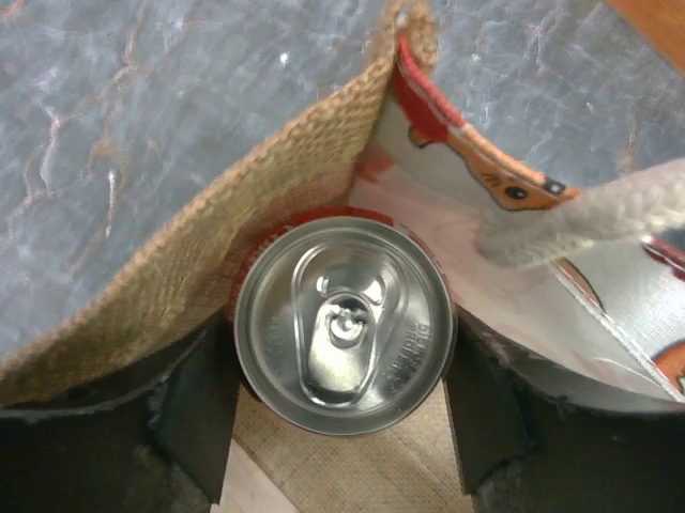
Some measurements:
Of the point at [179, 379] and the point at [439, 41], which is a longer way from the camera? the point at [439, 41]
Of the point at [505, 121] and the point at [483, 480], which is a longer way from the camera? the point at [505, 121]
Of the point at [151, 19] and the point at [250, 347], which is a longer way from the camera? the point at [151, 19]
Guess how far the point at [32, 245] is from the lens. approx. 20.6 cm
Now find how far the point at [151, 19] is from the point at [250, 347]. approx. 20.5 cm
